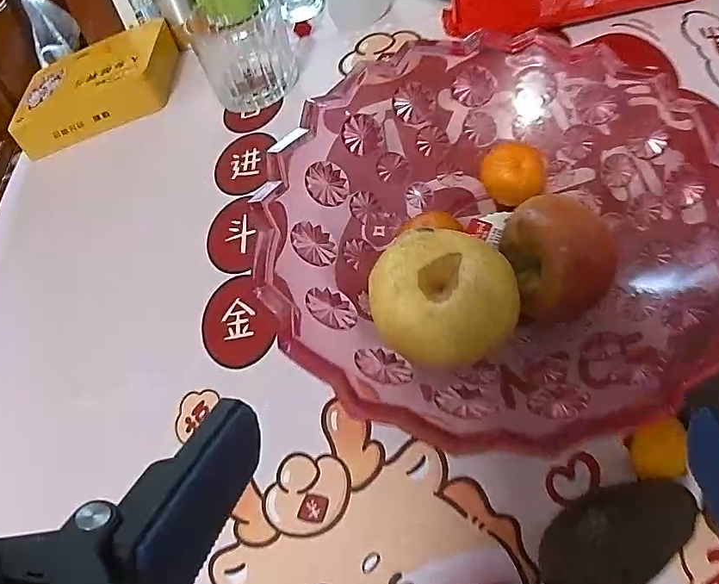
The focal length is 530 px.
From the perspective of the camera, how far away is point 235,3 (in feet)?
1.462

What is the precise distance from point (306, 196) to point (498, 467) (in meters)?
0.184

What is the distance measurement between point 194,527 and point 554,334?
0.755ft

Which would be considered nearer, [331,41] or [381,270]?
[381,270]

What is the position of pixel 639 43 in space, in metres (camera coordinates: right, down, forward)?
(0.244, -0.225, 0.389)

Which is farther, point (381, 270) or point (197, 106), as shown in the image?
point (197, 106)

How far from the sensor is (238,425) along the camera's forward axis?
0.355 ft

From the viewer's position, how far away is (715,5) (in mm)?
404

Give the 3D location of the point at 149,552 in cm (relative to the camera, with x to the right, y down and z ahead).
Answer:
(-3.6, 4.1, 7.3)

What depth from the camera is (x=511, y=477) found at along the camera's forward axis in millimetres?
254

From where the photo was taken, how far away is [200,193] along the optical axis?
1.301 feet

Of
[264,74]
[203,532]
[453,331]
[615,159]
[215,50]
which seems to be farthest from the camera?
[264,74]

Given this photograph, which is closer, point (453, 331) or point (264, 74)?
point (453, 331)

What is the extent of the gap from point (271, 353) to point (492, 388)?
0.450 feet

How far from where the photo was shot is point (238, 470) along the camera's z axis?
10.6 centimetres

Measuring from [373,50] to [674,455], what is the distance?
402 millimetres

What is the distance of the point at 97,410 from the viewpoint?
0.325m

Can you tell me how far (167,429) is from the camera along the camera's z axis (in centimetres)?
30.8

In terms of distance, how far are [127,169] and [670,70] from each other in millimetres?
483

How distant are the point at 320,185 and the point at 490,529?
21.4 centimetres

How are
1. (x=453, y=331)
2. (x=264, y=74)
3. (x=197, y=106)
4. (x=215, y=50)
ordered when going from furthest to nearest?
1. (x=197, y=106)
2. (x=264, y=74)
3. (x=215, y=50)
4. (x=453, y=331)

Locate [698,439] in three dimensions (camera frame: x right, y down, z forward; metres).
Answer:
(0.070, 0.033, 0.093)

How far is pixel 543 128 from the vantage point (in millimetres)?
329
